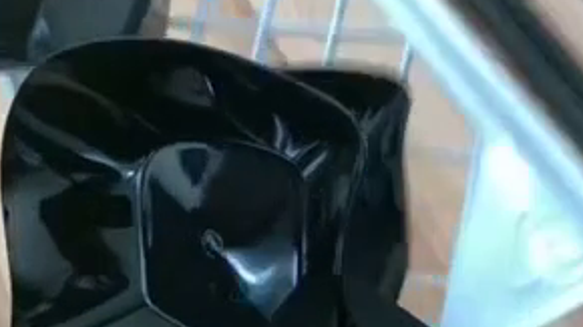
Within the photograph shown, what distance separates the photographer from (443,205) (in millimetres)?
337

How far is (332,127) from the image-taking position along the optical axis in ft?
0.404

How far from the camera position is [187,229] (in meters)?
0.130

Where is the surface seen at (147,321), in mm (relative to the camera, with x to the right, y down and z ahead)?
(-29, 32, 130)

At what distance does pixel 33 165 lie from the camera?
0.449 ft

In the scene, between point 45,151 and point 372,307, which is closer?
point 372,307

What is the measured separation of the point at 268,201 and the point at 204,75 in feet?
0.090

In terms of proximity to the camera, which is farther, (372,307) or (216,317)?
(216,317)

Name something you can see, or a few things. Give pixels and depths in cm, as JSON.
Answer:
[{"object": "glossy black wavy-edged square plate", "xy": [175, 259], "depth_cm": 13.0}]

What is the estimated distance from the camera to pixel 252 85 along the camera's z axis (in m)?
0.125

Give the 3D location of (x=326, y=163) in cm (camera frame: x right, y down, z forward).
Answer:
(0.7, 0.0, 12.4)

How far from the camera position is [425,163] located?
0.348m

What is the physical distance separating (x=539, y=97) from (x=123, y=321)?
26.1cm

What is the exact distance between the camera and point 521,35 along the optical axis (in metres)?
0.333

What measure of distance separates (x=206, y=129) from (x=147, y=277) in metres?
0.032

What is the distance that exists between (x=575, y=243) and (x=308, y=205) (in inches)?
3.25

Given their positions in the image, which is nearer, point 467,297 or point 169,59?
point 169,59

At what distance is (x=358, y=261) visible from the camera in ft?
0.412
